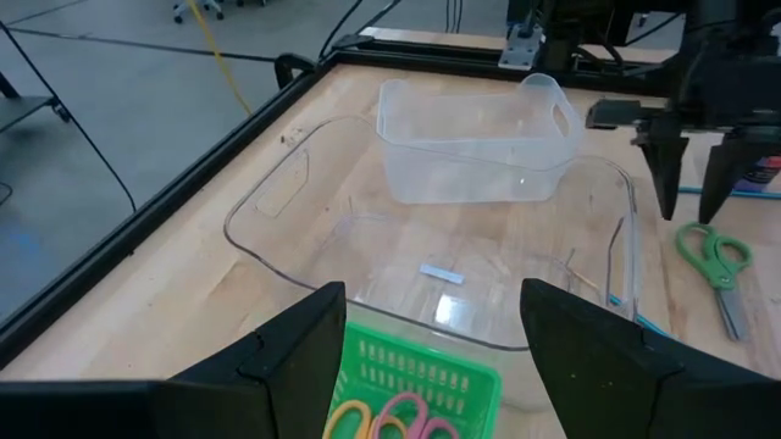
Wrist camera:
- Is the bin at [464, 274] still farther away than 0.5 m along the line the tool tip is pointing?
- nope
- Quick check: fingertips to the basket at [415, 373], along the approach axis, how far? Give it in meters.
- 0.108 m
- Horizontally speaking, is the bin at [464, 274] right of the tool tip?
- yep
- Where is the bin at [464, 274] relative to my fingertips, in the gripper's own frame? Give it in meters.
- 0.052 m to the right, 0.108 m down and 0.220 m forward
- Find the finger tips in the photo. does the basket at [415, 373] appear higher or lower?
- lower
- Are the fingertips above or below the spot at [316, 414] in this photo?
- above
